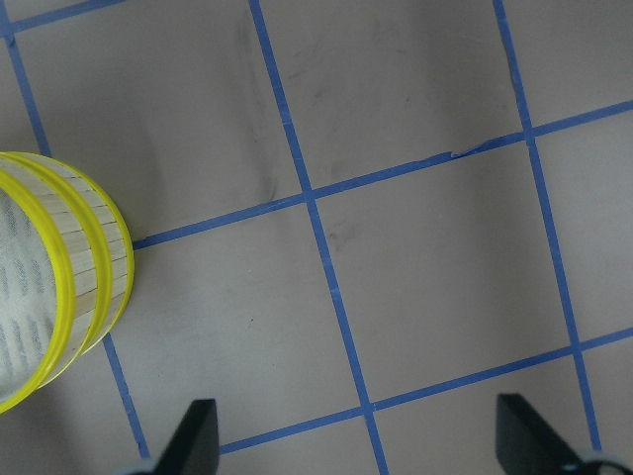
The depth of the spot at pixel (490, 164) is forty-eight centimetres.
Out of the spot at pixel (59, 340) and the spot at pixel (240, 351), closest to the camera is the spot at pixel (59, 340).
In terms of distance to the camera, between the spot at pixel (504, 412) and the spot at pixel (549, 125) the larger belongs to the spot at pixel (549, 125).
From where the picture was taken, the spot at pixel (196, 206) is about forty-seven centimetres away.
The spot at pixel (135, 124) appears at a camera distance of forty-six centimetres.
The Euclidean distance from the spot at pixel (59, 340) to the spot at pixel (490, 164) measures forty-two centimetres.
